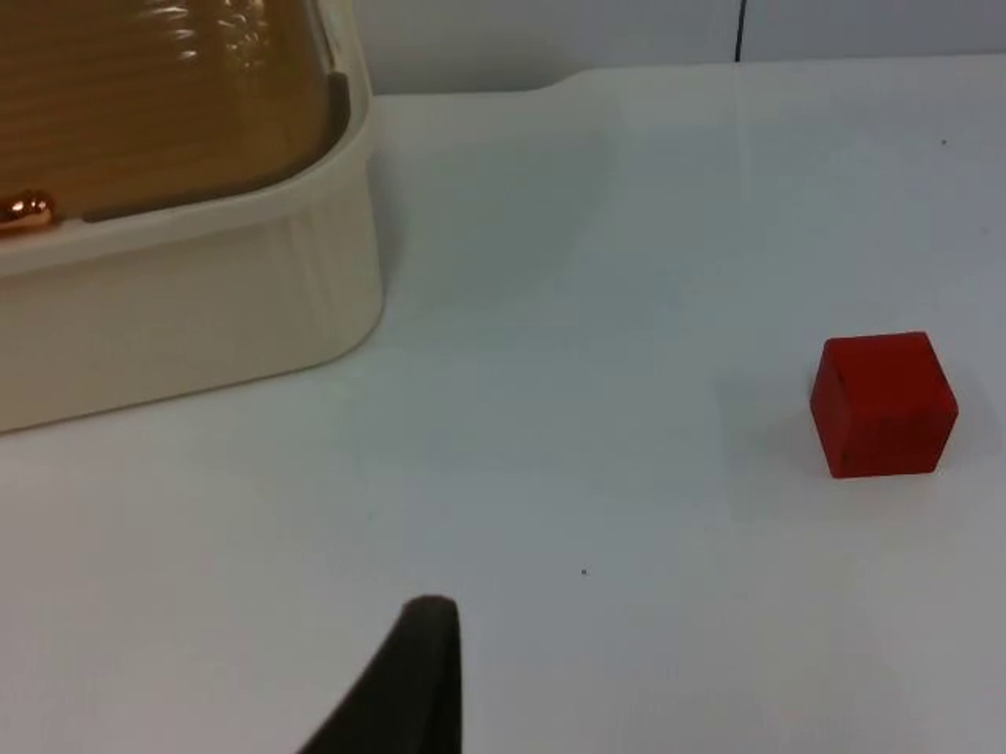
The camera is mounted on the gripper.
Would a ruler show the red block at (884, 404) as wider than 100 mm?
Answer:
no
